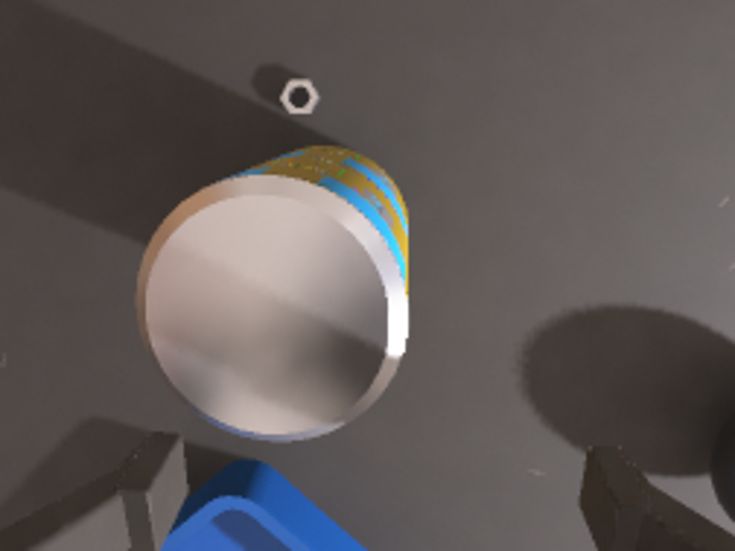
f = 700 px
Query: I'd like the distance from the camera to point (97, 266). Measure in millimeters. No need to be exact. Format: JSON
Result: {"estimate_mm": 288}
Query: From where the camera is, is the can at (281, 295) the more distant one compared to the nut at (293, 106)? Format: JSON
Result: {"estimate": false}
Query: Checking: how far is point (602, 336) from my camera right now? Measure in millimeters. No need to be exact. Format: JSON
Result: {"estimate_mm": 282}
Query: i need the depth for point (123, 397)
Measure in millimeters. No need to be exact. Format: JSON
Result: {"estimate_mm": 302}
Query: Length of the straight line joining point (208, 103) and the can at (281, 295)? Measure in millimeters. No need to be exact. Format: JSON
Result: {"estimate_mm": 140}
